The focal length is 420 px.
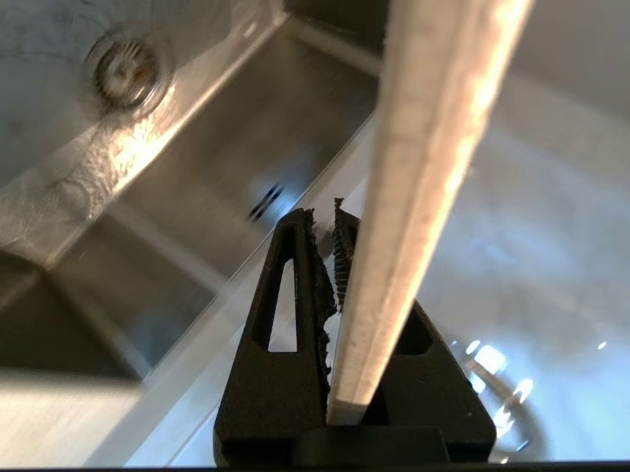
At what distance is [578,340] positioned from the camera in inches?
20.64

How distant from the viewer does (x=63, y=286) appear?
492mm

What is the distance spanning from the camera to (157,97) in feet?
1.664

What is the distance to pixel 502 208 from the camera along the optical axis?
59.0 centimetres

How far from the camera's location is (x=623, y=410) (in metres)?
0.493

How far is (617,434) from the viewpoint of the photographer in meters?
0.485

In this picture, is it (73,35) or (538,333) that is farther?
(538,333)

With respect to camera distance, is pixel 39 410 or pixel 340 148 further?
pixel 340 148

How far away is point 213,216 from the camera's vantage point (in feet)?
1.700

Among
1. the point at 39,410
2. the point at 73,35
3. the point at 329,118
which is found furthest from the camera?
the point at 329,118

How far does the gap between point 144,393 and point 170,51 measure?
389mm

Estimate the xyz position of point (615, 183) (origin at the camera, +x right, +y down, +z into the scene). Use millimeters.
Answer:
(400, -71, 591)

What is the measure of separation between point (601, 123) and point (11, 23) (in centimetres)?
72.1

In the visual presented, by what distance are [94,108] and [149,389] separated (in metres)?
0.313

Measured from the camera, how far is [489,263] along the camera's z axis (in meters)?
0.565

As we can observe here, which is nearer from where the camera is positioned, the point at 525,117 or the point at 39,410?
the point at 39,410

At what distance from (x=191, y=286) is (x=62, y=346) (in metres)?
0.152

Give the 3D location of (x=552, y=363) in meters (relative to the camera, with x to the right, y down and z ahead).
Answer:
(0.280, 0.151, 0.517)

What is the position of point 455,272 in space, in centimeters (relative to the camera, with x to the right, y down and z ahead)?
(18.1, 4.7, 56.3)

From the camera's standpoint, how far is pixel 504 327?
1.759 ft

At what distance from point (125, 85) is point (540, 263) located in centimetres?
55.1

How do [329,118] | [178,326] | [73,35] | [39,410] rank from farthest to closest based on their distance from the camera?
[329,118] → [178,326] → [73,35] → [39,410]

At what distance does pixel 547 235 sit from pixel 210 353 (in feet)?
1.513
